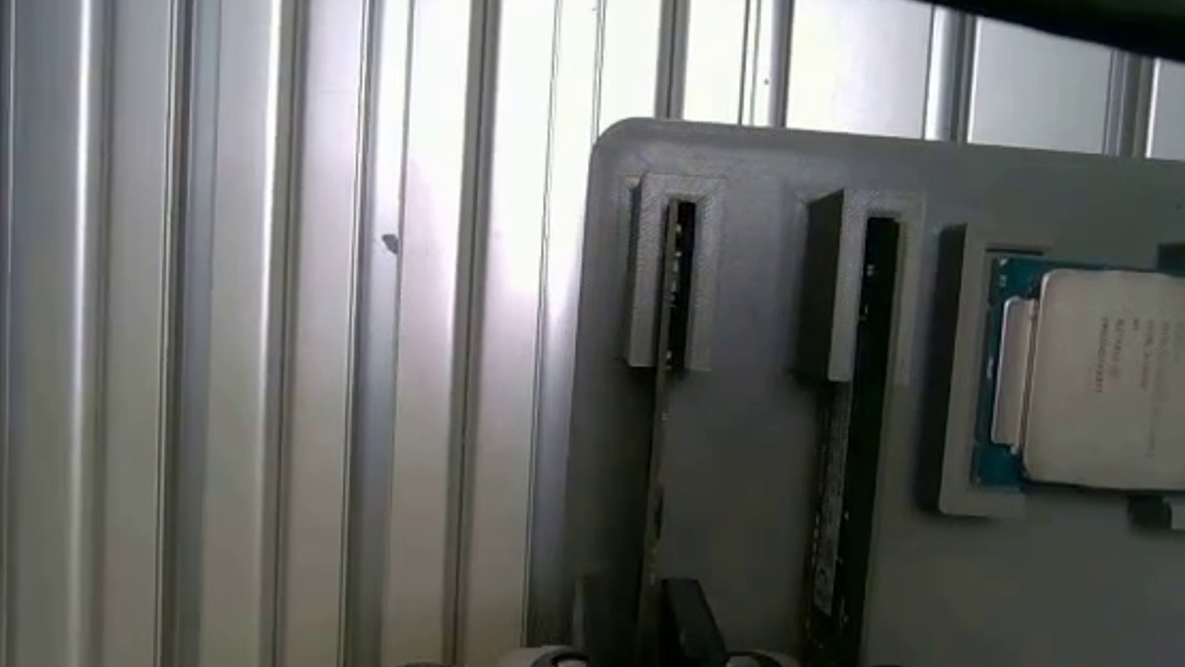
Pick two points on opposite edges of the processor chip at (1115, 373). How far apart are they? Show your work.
Actual size ≈ 4.3 cm
Endpoints: (1108, 489), (1123, 268)
Size in the image = √((1123 - 1108)² + (489 - 268)²) = 222 px
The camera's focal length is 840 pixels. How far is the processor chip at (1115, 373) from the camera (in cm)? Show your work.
Depth = focal length · actual size / size in the image = 840 · 4.3 / 222 = 16.3 cm
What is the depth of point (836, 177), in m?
0.17
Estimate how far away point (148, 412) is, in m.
0.18
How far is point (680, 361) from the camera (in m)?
0.15
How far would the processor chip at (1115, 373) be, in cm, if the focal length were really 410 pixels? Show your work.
Depth = focal length · actual size / size in the image = 410 · 4.3 / 222 = 7.9 cm
